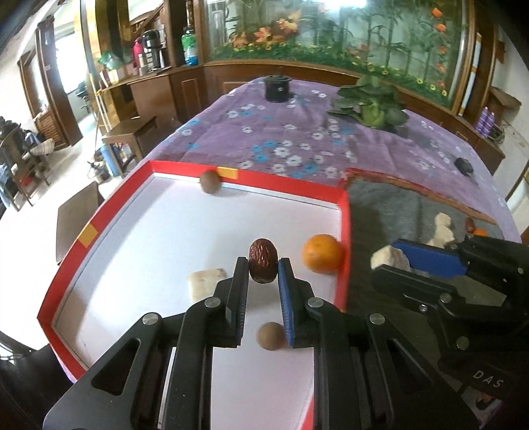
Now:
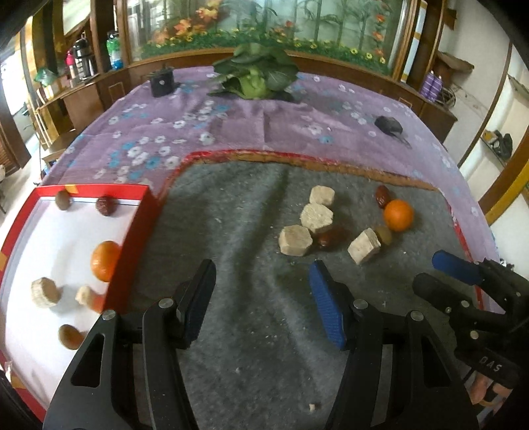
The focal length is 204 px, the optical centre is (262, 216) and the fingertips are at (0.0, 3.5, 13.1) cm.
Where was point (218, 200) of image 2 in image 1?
[385, 213]
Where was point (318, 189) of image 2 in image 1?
[441, 215]
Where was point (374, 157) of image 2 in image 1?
[461, 194]
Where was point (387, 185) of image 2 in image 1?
[471, 217]
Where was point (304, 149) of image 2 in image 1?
[423, 182]
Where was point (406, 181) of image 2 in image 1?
[480, 216]
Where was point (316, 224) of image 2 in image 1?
[446, 239]
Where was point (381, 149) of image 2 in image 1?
[463, 188]
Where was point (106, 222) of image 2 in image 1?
[288, 215]
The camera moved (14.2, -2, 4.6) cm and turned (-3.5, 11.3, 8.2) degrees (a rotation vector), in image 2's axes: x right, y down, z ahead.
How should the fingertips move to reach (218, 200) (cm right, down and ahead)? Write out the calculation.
Same point in image 1: (385, 213)
Lens distortion: too large to triangulate
Depth ≈ 19.2 cm
Right of the camera = (x - centre x) · depth / focal length = (218 - 262) · 19.2 / 204 = -4.1 cm
Down from the camera = (y - centre y) · depth / focal length = (200 - 216) · 19.2 / 204 = -1.5 cm
Offset = (right, down, depth) - fingertips = (-4.1, -1.5, 19.2) - (0.0, 3.5, 13.1) = (-4.1, -5.0, 6.1) cm
Would the fingertips close on that exact spot? no
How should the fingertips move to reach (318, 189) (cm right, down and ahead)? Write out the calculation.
Same point in image 1: (441, 215)
Lens distortion: too large to triangulate
Depth ≈ 19.2 cm
Right of the camera ≈ 5.5 cm
Down from the camera ≈ -2.6 cm
Offset = (right, down, depth) - fingertips = (5.5, -2.6, 19.2) - (0.0, 3.5, 13.1) = (5.5, -6.1, 6.1) cm
Would the fingertips close on that exact spot? no
